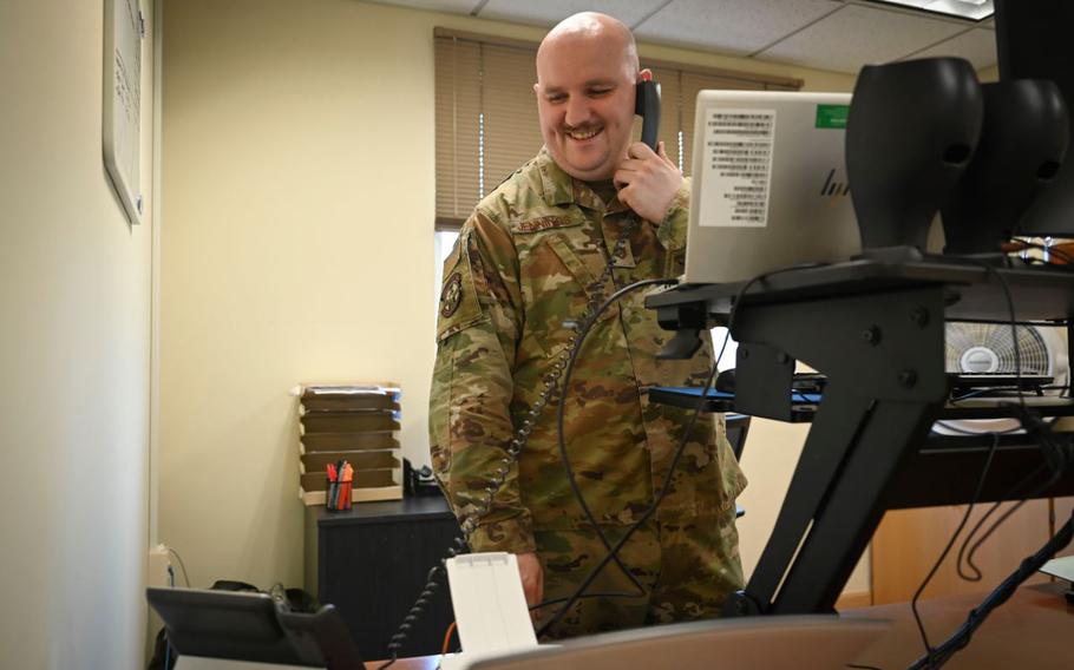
Estimate the distance from the camera to the man in camouflage uniform at (609, 376).
5.8 feet.
